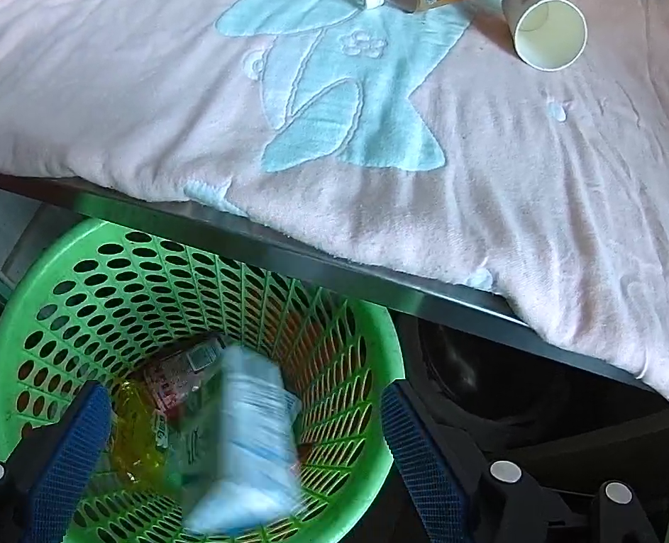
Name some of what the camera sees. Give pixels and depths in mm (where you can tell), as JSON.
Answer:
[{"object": "blurred white-and-blue packet", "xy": [252, 443]}, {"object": "green perforated basket", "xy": [74, 315], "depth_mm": 299}]

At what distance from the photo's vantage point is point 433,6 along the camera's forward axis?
34.0 cm

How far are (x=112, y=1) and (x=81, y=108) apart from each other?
0.548ft

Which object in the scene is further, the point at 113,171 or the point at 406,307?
the point at 406,307

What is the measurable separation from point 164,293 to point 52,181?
183 millimetres

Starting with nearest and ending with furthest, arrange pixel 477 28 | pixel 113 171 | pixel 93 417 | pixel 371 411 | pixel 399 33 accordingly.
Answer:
pixel 93 417, pixel 113 171, pixel 371 411, pixel 399 33, pixel 477 28

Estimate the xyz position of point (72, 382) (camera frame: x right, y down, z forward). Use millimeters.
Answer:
(-214, 95, 309)

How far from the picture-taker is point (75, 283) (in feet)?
0.94

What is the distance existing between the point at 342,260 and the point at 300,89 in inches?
5.16

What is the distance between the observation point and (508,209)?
0.25m

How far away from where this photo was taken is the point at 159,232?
24.0cm

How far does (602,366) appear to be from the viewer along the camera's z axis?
22.9cm

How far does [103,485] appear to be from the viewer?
28.6cm

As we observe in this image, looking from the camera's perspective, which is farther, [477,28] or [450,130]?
[477,28]

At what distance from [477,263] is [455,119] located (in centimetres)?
12.8

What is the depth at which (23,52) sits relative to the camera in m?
0.26

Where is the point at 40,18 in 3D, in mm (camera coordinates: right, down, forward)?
(-259, -242, 287)

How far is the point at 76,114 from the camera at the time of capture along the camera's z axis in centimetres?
22.9
